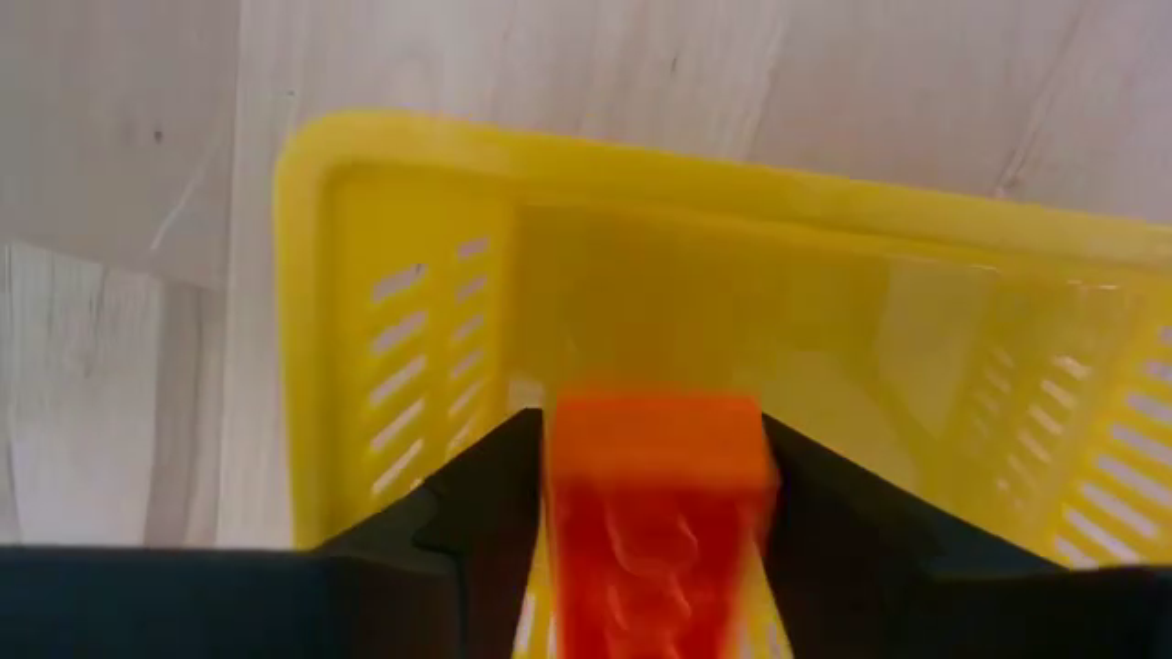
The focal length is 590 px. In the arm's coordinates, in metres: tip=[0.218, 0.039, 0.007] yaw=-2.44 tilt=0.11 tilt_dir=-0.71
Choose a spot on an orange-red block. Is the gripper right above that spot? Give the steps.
Orange-red block: pixel (656, 482)
Where the gripper would land: (646, 438)
Gap right in the picture ≈ 0.000 m
Gap up in the picture ≈ 0.006 m, ignoring height (the point only appears below the landing spot because of the viewpoint)
Picture right, in the arm's axes = (cos(yaw), sin(yaw)) = (cos(-2.44), sin(-2.44)) = (-0.764, -0.645)
Picture up, in the arm's axes = (-sin(yaw), cos(yaw)) = (0.645, -0.764)
Move = gap right × picture right + gap up × picture up = 0.000 × (-0.764, -0.645) + 0.006 × (0.645, -0.764) = (0.004, -0.005) m
New position = tip + move = (0.218, 0.039) + (0.004, -0.005) = (0.222, 0.034) m
Distance to move = √(0.004² + (-0.005)²) = 0.006 m
Lined up (within 0.02 m)? 0.006 < 0.02, so yes
